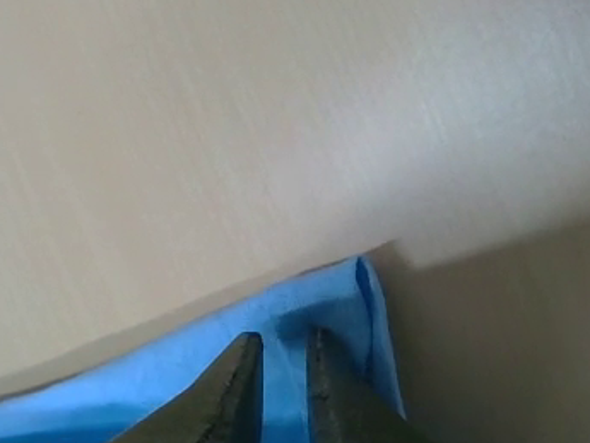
Q: Camera distance of the point at (247,115)? Reply in plain English.
A: About 0.149 meters from the camera.
Q: Camera distance of the point at (132,296)? Reply in plain English.
A: About 0.192 meters from the camera.
Q: Camera distance of the point at (228,88)? Reply in plain English.
A: About 0.150 meters from the camera.
Q: Camera distance of the point at (117,330)? Reply in plain English.
A: About 0.200 meters from the camera.
Q: Camera distance of the point at (433,59)? Reply in plain English.
A: About 0.121 meters from the camera.
Q: Camera distance of the point at (541,277)? Reply in plain English.
A: About 0.119 meters from the camera.
Q: Checking: how far is the point at (265,60) from the point at (541,277)? Reply in plain English.
A: About 0.070 meters.
Q: Camera-to-point at (265,60) range? Reply in plain English.
A: The camera is 0.142 meters from the point at (265,60).
